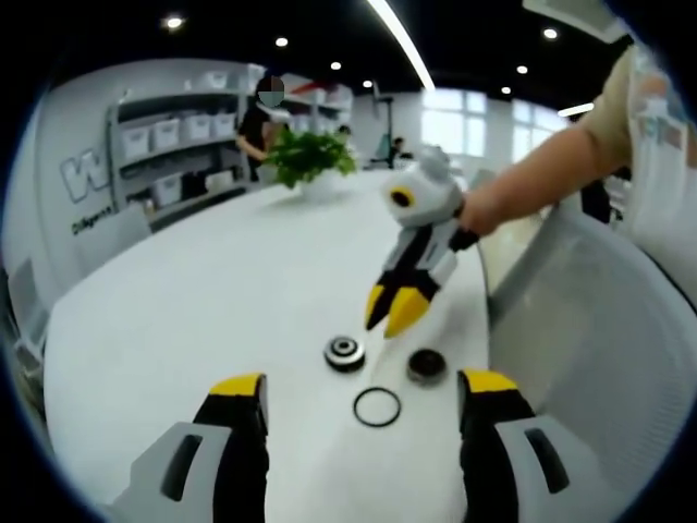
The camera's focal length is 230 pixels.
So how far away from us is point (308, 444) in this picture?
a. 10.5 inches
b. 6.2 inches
b
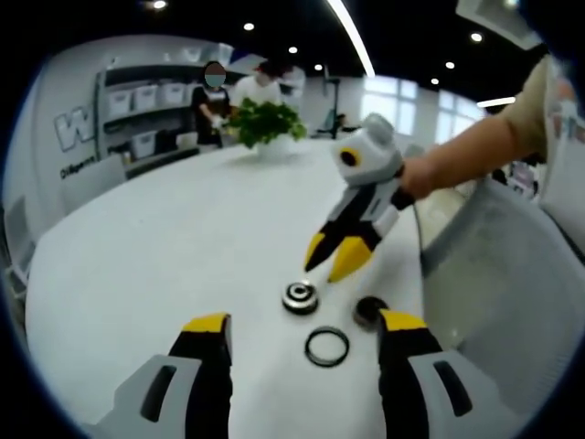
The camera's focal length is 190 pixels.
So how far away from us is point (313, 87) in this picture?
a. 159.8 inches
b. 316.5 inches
a
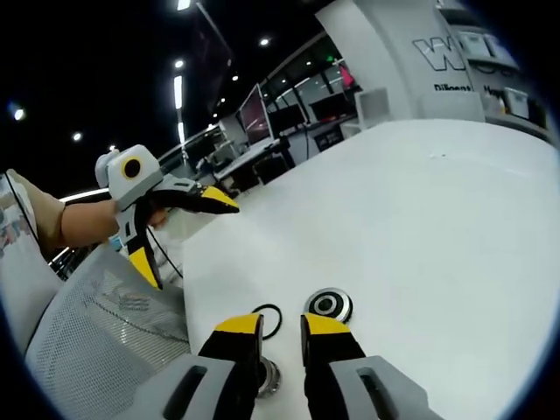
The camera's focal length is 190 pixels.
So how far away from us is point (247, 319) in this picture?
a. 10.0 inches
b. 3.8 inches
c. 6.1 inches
b
